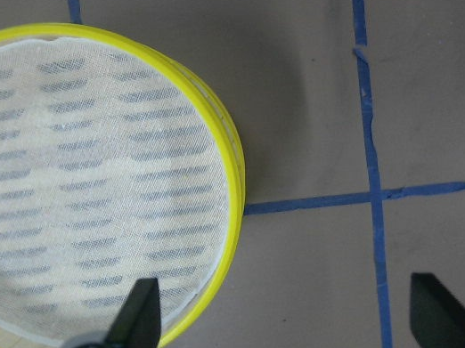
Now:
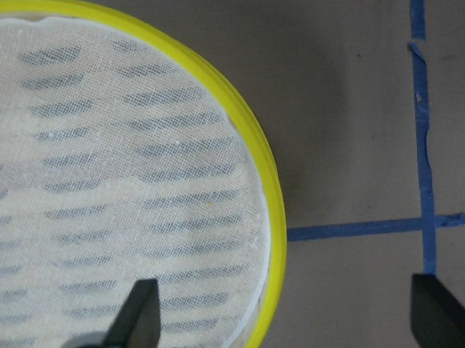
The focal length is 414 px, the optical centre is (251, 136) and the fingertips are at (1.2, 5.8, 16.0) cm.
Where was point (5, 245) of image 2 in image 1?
[29, 212]
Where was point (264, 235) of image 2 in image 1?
[227, 199]
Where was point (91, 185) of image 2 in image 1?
[95, 164]
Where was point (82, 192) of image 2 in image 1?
[88, 169]
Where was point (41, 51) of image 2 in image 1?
[54, 62]
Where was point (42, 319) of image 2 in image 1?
[58, 269]
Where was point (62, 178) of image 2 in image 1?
[73, 159]
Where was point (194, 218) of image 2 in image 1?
[175, 188]
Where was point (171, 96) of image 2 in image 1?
[154, 95]
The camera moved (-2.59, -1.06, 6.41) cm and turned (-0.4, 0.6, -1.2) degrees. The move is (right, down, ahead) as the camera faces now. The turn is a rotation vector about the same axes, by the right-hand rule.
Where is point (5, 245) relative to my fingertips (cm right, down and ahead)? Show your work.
Same point in image 1: (29, 212)
Lens distortion: small
Corrected for the turn = (29, 212) rotated by (0.4, -0.6, 1.2) degrees = (22, 205)
Disparity in y = 205 - 245 = -40 px
Pixels from centre = 205 - 136 = 69 px
Depth = (focal length * move down - pixels from centre * move ahead) / disparity = (414 * (-1.06) - 69 * 6.41) / (-40) = (-438.84 - 442.29) / (-40) = -881.13 / (-40) = 22.0 cm
Right of the camera = (x - centre x) * depth / focal length = (5 - 251) * 22.0 / 414 = -13.1 cm
Down from the camera = (y - centre y) * depth / focal length = (245 - 136) * 22.0 / 414 = 5.8 cm
Offset = (right, down, depth) - fingertips = (-13.1, 5.8, 22.0) - (1.2, 5.8, 16.0) = (-14.3, 0.0, 6.0) cm
Between the fingers? no
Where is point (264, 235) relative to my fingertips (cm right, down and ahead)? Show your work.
Same point in image 1: (227, 199)
Lens distortion: small
Corrected for the turn = (227, 199) rotated by (0.4, -0.6, 1.2) degrees = (221, 196)
Disparity in x = 221 - 264 = -43 px
Pixels from centre = 221 - 251 = -30 px
Depth = (focal length * move right - pixels from centre * move ahead) / disparity = (414 * (-2.59) - (-30) * 6.41) / (-43) = (-1072.26 - (-192.3)) / (-43) = -879.96 / (-43) = 20.5 cm
Right of the camera = (x - centre x) * depth / focal length = (264 - 251) * 20.5 / 414 = 0.6 cm
Down from the camera = (y - centre y) * depth / focal length = (235 - 136) * 20.5 / 414 = 4.9 cm
Offset = (right, down, depth) - fingertips = (0.6, 4.9, 20.5) - (1.2, 5.8, 16.0) = (-0.6, -0.9, 4.5) cm
Between the fingers? no
